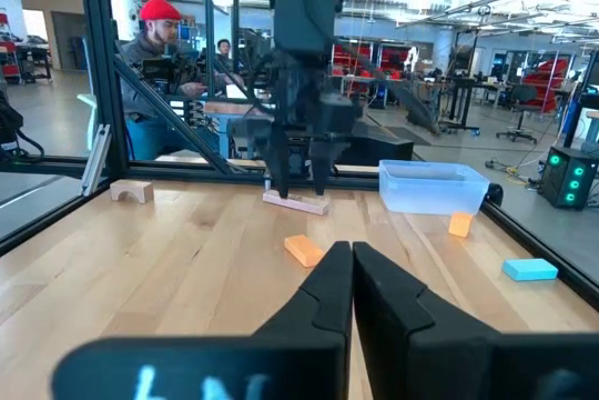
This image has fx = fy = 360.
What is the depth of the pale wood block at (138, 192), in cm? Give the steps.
Actual size: about 7.7 cm
Opposite edges: (110, 189), (154, 194)
Size in the image = sqrt((154 - 110)^2 + (194 - 189)^2) = 44 px
Distance = focal length * actual size / size in the image = 360 * 7.7 / 44 = 63.0 cm
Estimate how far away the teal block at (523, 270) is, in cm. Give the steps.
Actual size: about 6.8 cm
Opposite edges: (503, 270), (556, 270)
Size in the image = 556 - 503 = 53 px
Distance = focal length * actual size / size in the image = 360 * 6.8 / 53 = 46.2 cm
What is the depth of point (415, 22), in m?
4.283
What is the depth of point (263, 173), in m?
0.758
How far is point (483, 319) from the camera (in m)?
0.390
